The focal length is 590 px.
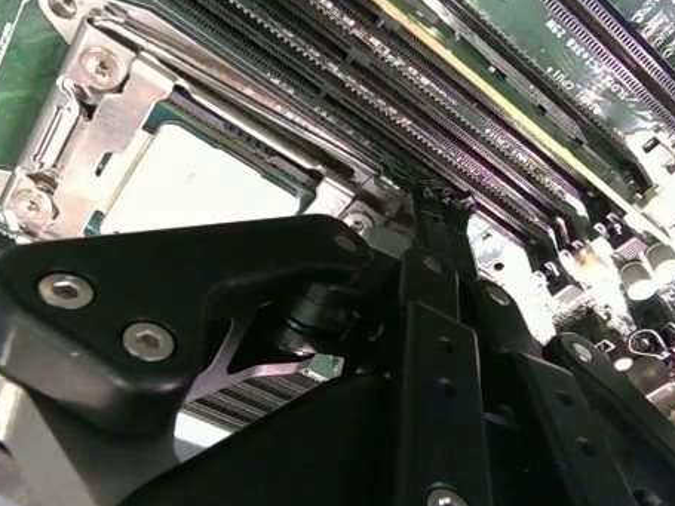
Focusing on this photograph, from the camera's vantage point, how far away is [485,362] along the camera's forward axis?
0.349 ft

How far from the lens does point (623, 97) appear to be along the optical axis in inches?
5.23

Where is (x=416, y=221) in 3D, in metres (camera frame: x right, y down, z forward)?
(0.019, -0.007, 0.139)

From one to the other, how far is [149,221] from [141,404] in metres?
0.090

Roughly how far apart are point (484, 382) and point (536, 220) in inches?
2.55

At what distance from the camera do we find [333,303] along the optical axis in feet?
0.360

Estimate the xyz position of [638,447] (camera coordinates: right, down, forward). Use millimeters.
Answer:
(51, 33, 96)

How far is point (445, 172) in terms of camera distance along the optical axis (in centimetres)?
14.8

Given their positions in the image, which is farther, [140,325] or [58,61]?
[58,61]

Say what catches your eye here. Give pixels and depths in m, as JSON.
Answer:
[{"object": "cpu cover", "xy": [97, 110], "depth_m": 0.136}]

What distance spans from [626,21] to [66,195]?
13.6cm

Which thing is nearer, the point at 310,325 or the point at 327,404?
the point at 327,404

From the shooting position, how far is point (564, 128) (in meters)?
0.138

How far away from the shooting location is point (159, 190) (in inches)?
5.82

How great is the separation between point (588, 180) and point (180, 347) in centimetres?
11.1

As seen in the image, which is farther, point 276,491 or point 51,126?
point 51,126

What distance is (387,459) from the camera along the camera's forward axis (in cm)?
7.1

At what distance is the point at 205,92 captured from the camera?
135mm
